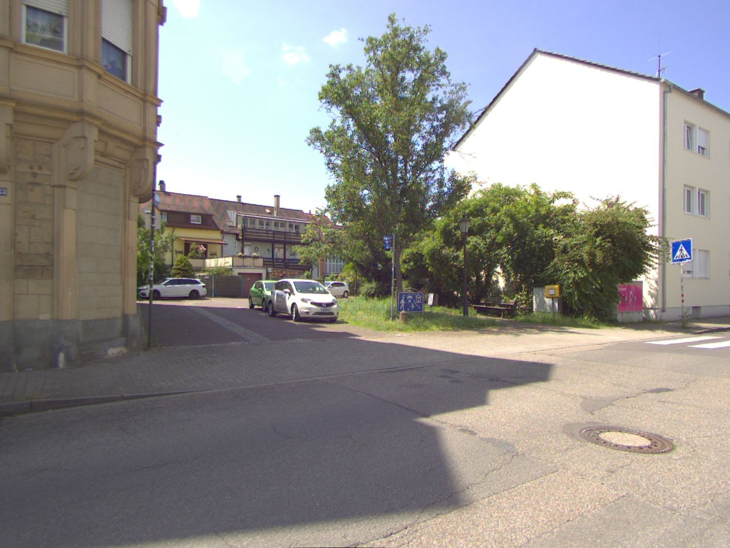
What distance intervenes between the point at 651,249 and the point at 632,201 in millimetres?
4106

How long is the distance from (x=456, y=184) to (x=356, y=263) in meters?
13.8

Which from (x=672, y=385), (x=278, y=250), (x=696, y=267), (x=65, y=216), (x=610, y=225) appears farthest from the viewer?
(x=278, y=250)

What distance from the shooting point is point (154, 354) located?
8.44 meters

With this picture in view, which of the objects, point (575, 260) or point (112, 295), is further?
point (575, 260)

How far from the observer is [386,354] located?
9.49 meters

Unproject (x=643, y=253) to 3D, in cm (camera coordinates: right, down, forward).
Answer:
(1181, -82, 1978)

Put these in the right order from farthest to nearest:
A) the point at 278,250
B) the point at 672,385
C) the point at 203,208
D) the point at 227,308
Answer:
the point at 278,250
the point at 203,208
the point at 227,308
the point at 672,385

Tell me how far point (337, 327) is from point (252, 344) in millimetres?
4093

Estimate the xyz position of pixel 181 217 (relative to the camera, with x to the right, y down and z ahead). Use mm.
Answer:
(-17571, -5225, 42189)

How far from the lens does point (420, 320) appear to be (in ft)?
49.0

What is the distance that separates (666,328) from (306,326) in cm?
1225

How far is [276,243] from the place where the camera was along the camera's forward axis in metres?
49.3

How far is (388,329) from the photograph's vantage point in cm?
1352

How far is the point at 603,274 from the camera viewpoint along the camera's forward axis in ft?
57.3

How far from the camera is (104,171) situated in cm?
827

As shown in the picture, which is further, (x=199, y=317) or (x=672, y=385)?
(x=199, y=317)

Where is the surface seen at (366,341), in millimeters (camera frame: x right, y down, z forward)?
(20, 1580, 10961)

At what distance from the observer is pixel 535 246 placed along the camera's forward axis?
62.6 feet

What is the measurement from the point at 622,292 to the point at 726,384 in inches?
486

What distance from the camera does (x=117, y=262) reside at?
8.59m

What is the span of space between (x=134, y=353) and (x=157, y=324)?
4703 millimetres

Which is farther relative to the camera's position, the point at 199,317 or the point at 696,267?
the point at 696,267
